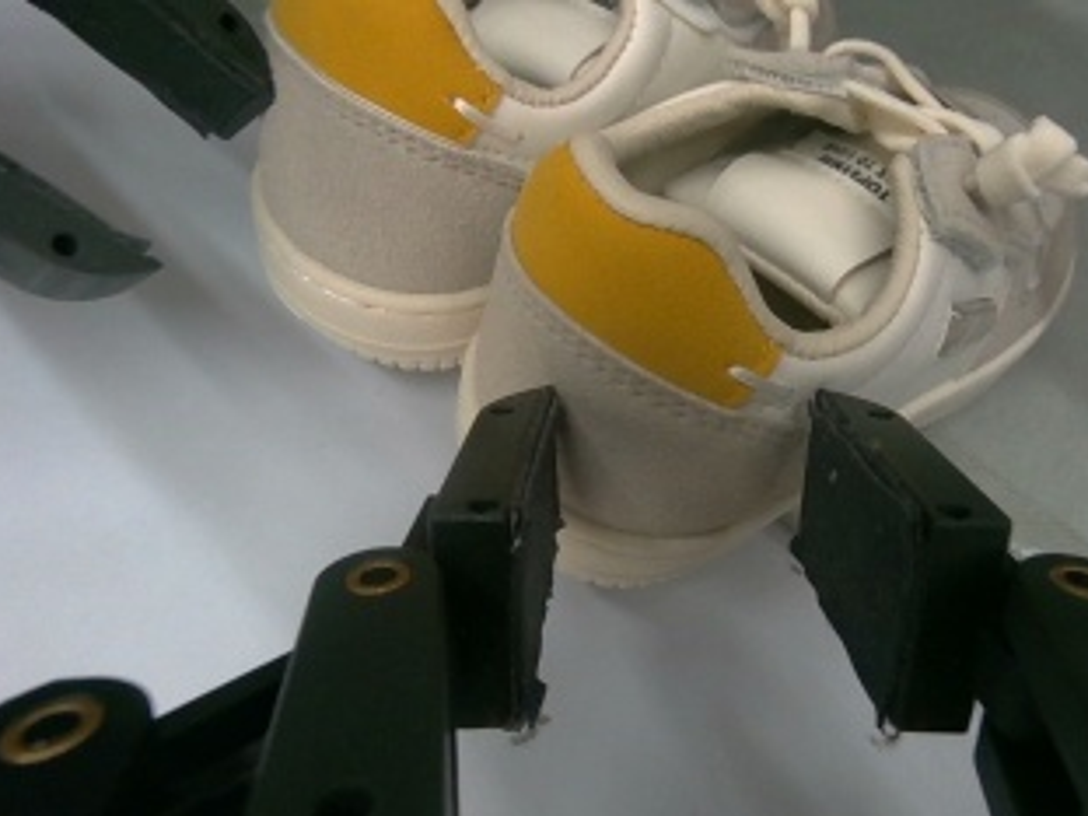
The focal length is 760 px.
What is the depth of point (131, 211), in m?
0.180
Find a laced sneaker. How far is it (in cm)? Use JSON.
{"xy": [795, 236], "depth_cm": 10.0}
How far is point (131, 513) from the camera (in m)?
0.147
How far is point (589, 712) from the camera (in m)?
0.140
